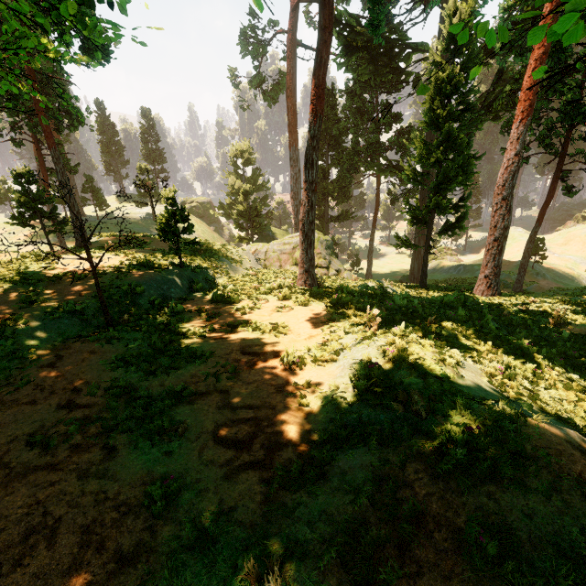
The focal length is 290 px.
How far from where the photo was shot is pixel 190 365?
7152 mm

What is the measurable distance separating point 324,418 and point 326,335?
3.54 meters

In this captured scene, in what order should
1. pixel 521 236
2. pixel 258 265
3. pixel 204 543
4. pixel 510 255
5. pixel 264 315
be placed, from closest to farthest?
1. pixel 204 543
2. pixel 264 315
3. pixel 258 265
4. pixel 510 255
5. pixel 521 236

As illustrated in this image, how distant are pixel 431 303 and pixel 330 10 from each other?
37.5ft

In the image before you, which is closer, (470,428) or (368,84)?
(470,428)

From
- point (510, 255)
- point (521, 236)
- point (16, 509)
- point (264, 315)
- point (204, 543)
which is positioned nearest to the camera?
point (204, 543)

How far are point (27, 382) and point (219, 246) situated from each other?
56.6 feet

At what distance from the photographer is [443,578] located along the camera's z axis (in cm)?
273

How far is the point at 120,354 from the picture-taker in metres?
7.32

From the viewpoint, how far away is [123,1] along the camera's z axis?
5625 millimetres

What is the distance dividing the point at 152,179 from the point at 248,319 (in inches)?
1769

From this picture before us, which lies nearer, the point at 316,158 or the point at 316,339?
the point at 316,339

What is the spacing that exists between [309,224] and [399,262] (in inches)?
2113

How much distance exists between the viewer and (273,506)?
3.77 m

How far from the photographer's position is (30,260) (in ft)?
41.0

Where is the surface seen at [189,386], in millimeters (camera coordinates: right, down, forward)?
(-2223, 2026, 6324)

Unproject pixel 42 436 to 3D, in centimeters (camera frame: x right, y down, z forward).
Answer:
(-413, 236, 483)

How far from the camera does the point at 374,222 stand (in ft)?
132

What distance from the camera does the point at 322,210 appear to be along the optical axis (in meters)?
44.2

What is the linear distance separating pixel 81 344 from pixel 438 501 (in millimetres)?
8839

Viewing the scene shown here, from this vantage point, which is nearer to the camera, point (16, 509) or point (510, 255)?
point (16, 509)

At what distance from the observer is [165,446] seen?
472cm

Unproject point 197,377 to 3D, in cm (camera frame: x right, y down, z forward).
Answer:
(-217, 192, 665)
